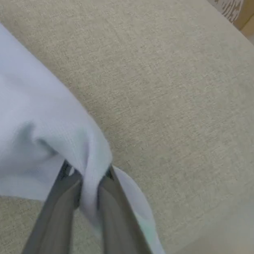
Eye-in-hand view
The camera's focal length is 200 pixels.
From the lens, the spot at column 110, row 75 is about 19.1 cm away.
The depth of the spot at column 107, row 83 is 18.8 cm.
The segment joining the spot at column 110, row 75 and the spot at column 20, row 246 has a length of 15.9 cm.
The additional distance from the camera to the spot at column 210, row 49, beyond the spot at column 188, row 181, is 5.4 cm.
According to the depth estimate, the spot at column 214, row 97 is 20.3 cm from the camera.
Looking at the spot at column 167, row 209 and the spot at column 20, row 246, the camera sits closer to the spot at column 20, row 246.
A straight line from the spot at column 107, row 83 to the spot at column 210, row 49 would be 11.7 cm long.
